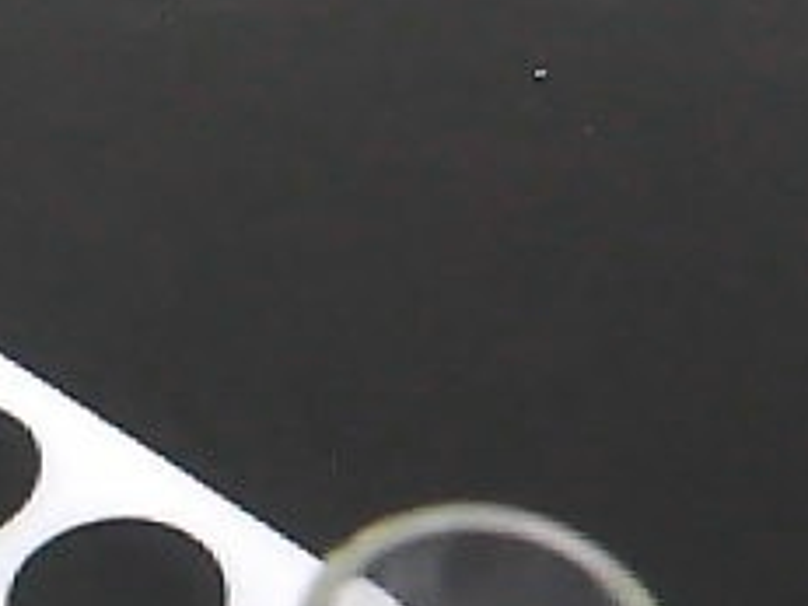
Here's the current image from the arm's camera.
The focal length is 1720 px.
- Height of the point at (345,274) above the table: 0 mm.
